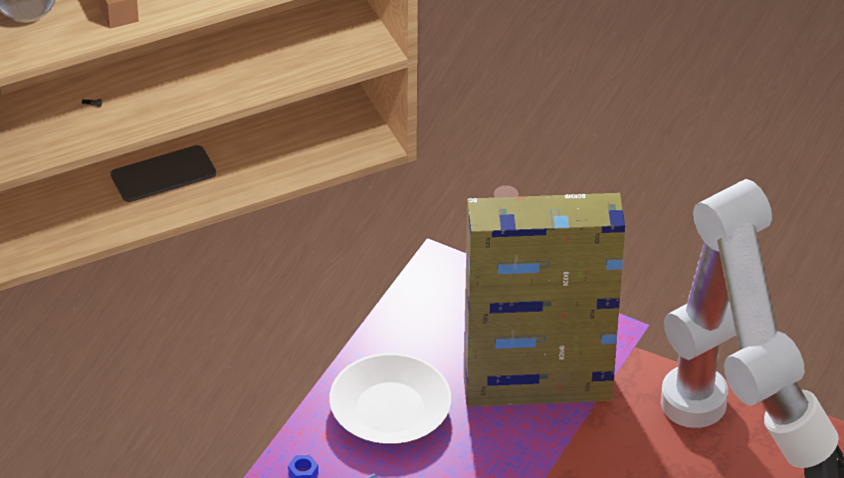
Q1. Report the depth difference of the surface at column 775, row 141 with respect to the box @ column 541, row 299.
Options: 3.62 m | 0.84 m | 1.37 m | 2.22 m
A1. 1.37 m

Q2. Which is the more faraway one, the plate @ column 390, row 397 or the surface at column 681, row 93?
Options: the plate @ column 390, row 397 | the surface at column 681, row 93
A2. the surface at column 681, row 93

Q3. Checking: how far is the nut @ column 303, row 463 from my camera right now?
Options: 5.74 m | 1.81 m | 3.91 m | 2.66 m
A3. 3.91 m

